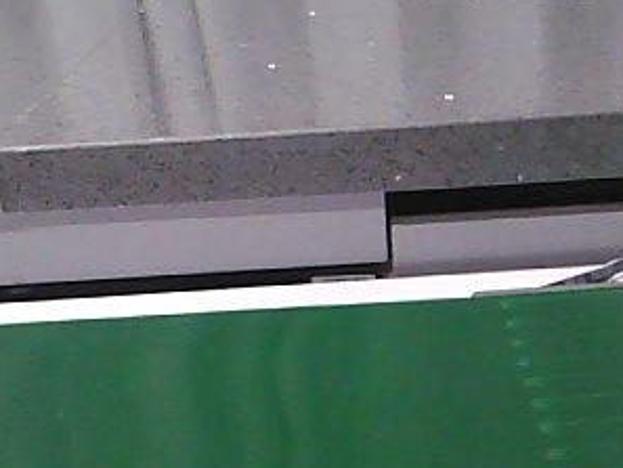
What's the extra depth of the spot at pixel (66,305) beyond the spot at pixel (531,313)?
21.3 cm
How far into the scene is the green conveyor belt at (185,422), counting from the camera?
36.0 cm
How far are the green conveyor belt at (185,422) and the spot at pixel (59,257) from each other?
29.8 cm
quick q: the spot at pixel (51,139) under 30 cm from the cam?
No
How far away does the spot at pixel (416,208) sit from the point where this was shot?
63.4 cm
Are the camera and the spot at pixel (330,179) separated by more than 70 cm?
No
